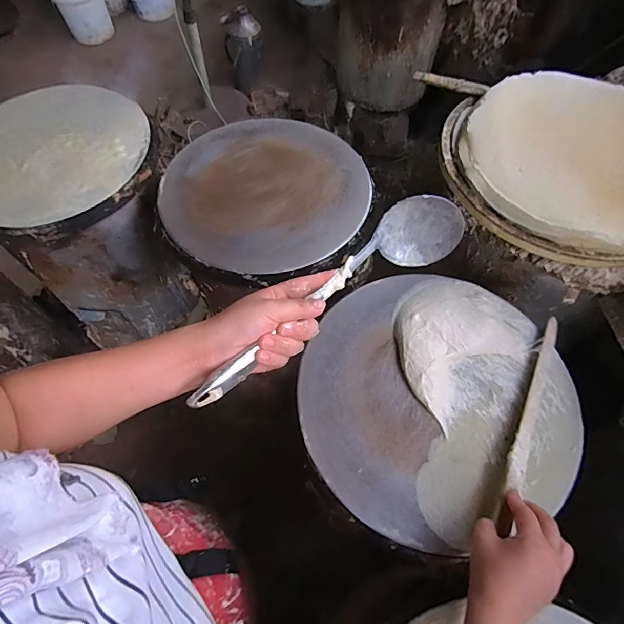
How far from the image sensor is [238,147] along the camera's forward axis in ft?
2.51

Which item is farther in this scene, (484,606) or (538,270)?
(538,270)

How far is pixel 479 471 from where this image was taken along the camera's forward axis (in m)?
0.50

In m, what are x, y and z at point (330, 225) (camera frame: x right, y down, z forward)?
(0.030, -0.144, 0.676)

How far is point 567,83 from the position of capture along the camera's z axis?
701 mm

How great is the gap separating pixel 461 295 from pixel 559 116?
1.144 feet

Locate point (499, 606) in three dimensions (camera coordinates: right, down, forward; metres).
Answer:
(0.165, 0.260, 0.359)

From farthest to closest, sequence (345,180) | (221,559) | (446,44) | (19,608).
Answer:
(446,44) → (345,180) → (221,559) → (19,608)

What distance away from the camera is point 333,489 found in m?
0.49

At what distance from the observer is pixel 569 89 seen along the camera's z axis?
69.1 centimetres

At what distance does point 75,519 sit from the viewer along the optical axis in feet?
0.78

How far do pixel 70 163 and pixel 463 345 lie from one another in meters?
0.75

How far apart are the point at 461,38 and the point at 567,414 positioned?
134.9 centimetres

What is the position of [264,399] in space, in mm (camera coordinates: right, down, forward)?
(-169, 310, 1437)

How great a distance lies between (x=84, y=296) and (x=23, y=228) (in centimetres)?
25.3

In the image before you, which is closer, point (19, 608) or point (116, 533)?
point (19, 608)

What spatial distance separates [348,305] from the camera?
0.60 metres

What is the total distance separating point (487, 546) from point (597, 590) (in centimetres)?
35.9

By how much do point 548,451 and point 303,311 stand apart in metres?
0.38

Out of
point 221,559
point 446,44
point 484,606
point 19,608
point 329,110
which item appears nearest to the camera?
point 19,608

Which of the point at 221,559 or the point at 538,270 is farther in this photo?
the point at 538,270

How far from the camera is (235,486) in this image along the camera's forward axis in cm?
135.5

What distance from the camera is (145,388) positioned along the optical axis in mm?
356
